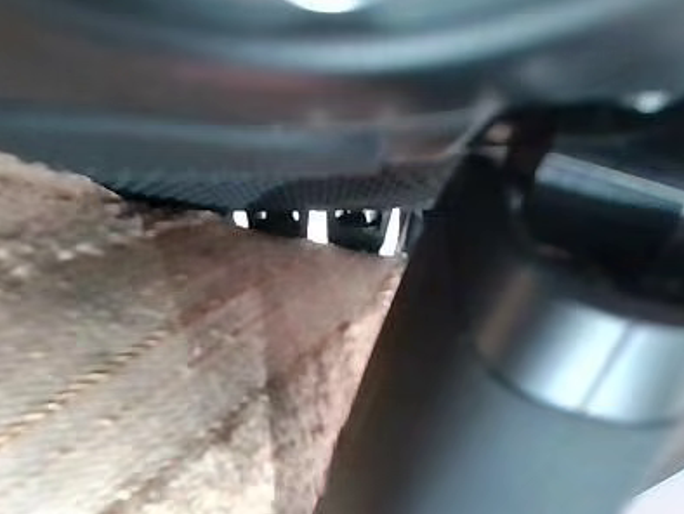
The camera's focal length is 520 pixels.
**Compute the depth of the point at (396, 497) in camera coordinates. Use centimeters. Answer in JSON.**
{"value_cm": 6.8}

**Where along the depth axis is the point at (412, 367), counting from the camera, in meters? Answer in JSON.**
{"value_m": 0.065}

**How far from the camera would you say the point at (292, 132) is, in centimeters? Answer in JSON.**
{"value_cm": 6.0}

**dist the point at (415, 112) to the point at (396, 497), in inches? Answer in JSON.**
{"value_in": 1.9}

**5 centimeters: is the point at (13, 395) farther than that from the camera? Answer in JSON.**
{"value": true}

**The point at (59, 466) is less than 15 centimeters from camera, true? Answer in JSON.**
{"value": true}

